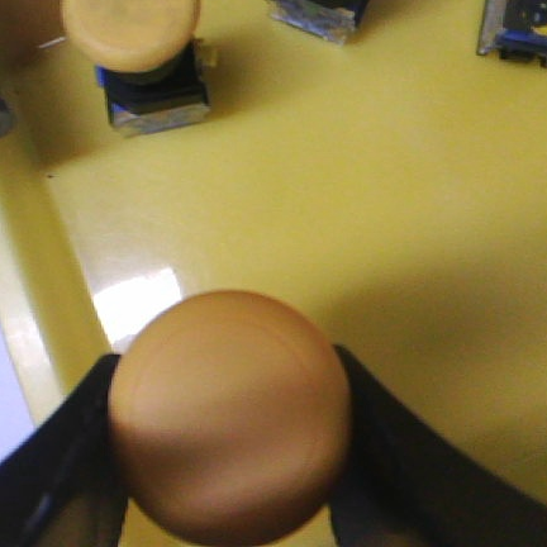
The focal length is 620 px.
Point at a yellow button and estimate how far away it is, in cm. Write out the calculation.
Pixel: (231, 400)
Endpoints: (110, 418), (350, 418)
Size in the image = 350 - 110 = 240 px
Real size: about 3.5 cm
Depth = focal length * real size / size in the image = 620 * 3.5 / 240 = 9.0 cm
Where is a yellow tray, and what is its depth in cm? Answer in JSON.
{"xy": [422, 191], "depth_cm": 23.8}
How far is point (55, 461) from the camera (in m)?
0.078
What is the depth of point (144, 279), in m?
0.235
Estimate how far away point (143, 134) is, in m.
0.244
